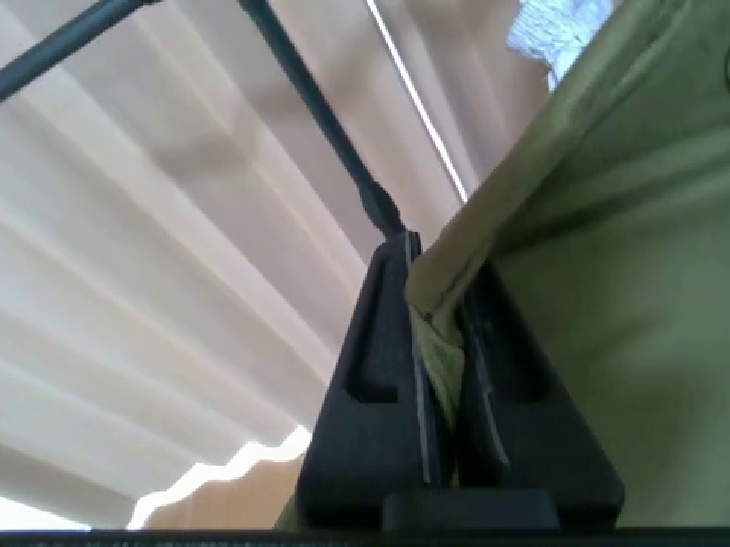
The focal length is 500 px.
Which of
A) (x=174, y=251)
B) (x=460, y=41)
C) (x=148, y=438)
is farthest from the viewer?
(x=148, y=438)

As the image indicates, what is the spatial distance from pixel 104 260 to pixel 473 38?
70.5cm

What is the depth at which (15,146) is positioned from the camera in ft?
2.37

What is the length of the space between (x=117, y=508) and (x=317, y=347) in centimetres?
87.2

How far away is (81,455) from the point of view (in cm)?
127.4

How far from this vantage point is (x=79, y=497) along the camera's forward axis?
4.579ft

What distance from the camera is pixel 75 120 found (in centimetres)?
70.9

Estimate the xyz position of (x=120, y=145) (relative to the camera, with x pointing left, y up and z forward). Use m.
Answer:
(0.357, 0.189, 0.742)

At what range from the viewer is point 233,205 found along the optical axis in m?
0.84

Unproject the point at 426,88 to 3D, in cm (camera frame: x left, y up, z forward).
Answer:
(-9.4, 28.2, 74.9)

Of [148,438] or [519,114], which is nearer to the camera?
[519,114]

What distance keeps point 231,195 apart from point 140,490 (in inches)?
41.98

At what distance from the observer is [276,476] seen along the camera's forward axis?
137.9 cm

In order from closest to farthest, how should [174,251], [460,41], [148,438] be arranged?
[460,41] < [174,251] < [148,438]

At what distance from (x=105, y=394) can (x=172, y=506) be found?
0.55 meters

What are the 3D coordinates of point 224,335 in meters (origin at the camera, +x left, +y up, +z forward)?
(0.293, -0.128, 1.050)

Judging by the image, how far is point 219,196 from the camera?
82.7cm

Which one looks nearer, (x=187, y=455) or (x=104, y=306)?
(x=104, y=306)

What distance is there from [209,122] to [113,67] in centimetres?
13.5

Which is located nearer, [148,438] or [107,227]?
[107,227]

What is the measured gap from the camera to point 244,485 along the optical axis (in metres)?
1.41

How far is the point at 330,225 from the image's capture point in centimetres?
90.8

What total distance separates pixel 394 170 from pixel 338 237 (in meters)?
0.17
